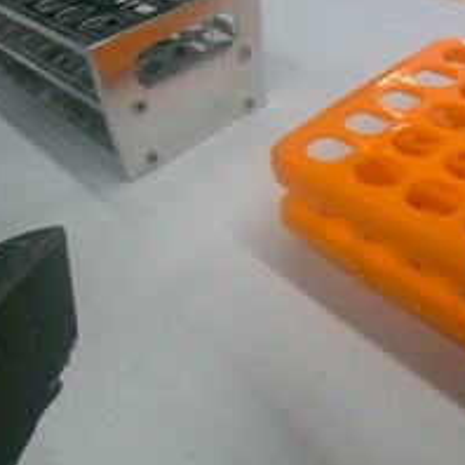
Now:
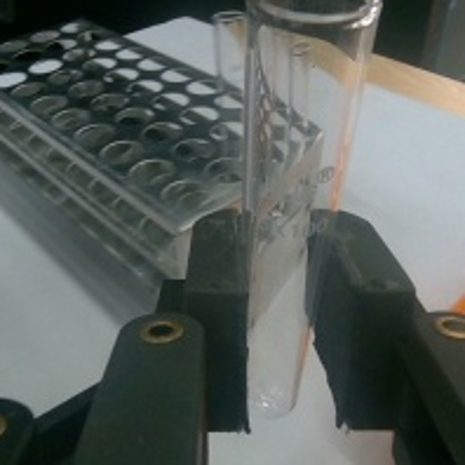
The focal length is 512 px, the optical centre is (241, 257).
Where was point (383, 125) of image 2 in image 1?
[338, 7]
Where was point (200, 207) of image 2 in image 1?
[107, 32]
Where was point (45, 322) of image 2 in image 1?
[3, 172]
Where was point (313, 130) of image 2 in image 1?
moved
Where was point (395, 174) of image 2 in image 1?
[340, 45]
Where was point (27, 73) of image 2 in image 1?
out of view
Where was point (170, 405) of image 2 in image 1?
on the gripper
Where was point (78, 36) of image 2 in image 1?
out of view
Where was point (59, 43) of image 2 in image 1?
out of view
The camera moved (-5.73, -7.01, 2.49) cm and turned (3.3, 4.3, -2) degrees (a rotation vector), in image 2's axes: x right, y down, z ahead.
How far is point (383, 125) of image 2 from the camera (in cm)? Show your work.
Match in image 1: (338, 7)
Lens distortion: small
With the camera's turn undone = (338, 7) rotated by (-3.3, -4.3, 2) degrees = (305, 48)
Shift in x = 305 - 383 = -78 px
Pixels from centre = 305 - 241 = 64 px
Depth = (focal length * move right - pixels from centre * move ahead) / shift = (512 * (-5.73) - 64 * 2.49) / (-78) = (-2933.76 - 159.36) / (-78) = -3093.12 / (-78) = 39.7 cm
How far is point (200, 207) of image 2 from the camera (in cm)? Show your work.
Match in image 1: (107, 32)
Lens distortion: small
With the camera's turn undone = (107, 32) rotated by (-3.3, -4.3, 2) degrees = (76, 57)
Shift in y = 57 - 207 = -150 px
Pixels from centre = 57 - 257 = -200 px
Depth = (focal length * move down - pixels from centre * move ahead) / shift = (512 * (-7.01) - (-200) * 2.49) / (-150) = (-3589.12 - (-498)) / (-150) = -3091.12 / (-150) = 20.6 cm
